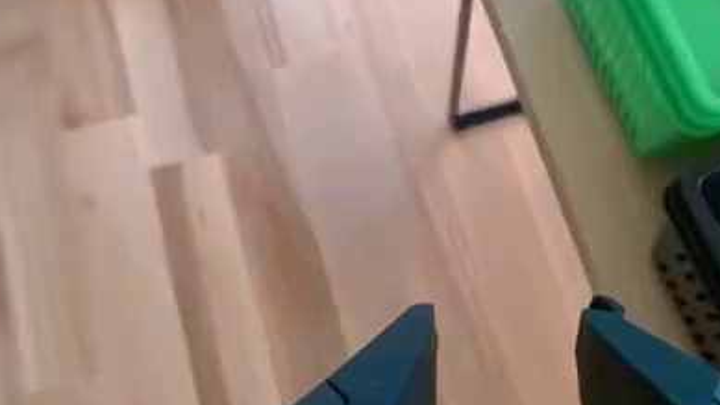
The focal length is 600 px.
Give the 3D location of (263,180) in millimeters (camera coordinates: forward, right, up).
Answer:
(393, -58, 14)

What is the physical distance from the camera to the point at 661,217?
22.2 centimetres

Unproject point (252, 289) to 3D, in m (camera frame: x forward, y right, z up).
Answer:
(0.372, -0.062, -0.052)

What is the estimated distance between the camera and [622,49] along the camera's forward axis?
205mm

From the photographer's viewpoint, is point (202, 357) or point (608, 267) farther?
point (202, 357)

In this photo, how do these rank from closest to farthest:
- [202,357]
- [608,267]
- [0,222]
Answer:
[608,267] < [202,357] < [0,222]

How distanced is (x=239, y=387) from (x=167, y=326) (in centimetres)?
5.6

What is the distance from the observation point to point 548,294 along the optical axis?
0.360 meters

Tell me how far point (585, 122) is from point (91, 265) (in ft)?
0.969

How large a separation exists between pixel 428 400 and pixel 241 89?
1.156ft

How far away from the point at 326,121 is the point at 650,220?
23.2cm

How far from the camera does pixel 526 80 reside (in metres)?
0.246

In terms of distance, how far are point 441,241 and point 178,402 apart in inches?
6.97

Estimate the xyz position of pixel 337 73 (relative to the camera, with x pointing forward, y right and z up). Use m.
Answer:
(0.414, -0.013, 0.086)

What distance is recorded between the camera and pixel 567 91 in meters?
0.242

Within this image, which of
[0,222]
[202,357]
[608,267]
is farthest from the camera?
[0,222]

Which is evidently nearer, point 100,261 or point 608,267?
point 608,267

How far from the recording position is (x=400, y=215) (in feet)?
1.249

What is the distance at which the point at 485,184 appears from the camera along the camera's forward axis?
385 millimetres

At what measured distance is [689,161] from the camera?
22.7 centimetres

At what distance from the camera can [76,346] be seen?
367 millimetres

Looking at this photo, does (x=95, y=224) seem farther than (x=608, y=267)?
Yes

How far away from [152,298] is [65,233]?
0.067 m
